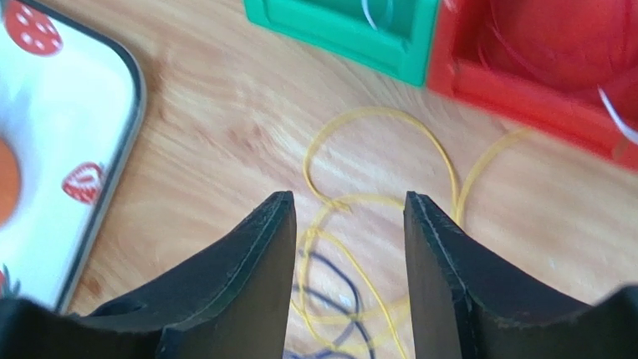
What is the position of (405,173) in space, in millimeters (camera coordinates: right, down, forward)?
(54, -4, 334)

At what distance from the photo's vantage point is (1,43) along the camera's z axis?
44.2cm

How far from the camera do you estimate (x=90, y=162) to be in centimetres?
41.2

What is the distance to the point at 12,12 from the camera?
43.4 cm

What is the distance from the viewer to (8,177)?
1.402ft

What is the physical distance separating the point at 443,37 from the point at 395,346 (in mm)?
192

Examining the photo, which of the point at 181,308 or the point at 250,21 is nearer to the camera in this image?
the point at 181,308

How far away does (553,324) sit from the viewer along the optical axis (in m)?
0.042

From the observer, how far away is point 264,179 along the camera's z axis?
368 millimetres

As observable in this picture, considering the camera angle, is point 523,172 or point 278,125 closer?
point 523,172

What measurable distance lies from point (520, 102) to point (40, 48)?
36.3 cm

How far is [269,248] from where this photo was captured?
0.355 feet

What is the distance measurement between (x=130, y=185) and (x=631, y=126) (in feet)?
1.081

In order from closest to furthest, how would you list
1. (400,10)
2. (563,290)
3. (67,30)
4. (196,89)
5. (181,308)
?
(181,308)
(563,290)
(400,10)
(196,89)
(67,30)

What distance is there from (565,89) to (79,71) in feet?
1.132

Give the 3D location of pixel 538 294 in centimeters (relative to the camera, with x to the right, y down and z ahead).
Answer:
(3.2, 1.7, 7.7)

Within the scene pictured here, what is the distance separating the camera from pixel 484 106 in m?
0.288

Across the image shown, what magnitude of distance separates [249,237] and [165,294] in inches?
1.19

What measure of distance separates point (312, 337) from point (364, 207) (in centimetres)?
9.3

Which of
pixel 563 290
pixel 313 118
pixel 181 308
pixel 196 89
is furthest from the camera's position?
pixel 196 89

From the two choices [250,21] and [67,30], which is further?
[67,30]

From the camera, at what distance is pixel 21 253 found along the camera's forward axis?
440mm

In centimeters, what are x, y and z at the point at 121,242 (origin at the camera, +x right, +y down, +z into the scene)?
(-14.5, 4.6, 41.0)
